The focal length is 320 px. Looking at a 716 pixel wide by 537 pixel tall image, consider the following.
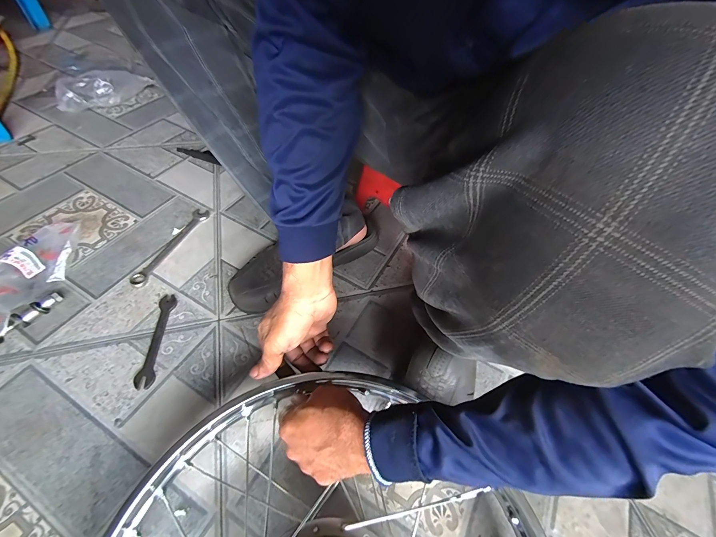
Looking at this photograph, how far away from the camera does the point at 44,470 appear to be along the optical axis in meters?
0.378

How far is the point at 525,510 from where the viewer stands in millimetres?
331

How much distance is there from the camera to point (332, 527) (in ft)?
1.017

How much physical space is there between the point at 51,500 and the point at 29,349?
0.705 ft

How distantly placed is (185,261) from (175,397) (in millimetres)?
239

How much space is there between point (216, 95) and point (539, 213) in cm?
36.0

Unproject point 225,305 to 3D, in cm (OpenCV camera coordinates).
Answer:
(-21.9, 6.1, 52.1)

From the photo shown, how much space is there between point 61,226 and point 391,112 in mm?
598

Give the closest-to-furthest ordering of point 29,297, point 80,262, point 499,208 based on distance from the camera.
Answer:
point 499,208, point 29,297, point 80,262

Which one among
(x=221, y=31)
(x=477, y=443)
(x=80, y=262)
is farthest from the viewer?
(x=80, y=262)

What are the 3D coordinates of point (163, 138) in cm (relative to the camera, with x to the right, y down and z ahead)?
(-47.4, -31.6, 76.9)

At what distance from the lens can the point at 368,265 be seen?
597 mm

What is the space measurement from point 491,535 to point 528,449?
0.240 meters

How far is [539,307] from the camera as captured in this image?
0.109 meters

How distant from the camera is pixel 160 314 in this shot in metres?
0.504

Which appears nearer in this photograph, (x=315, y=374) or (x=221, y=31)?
(x=221, y=31)

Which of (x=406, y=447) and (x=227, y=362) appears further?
(x=227, y=362)

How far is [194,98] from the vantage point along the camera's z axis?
0.362 m

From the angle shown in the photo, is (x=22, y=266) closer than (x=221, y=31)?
No

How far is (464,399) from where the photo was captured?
0.439 meters

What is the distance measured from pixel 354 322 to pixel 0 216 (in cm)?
70.9

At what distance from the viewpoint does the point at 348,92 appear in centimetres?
28.7

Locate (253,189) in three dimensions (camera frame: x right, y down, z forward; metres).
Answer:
(-0.142, -0.107, 0.426)
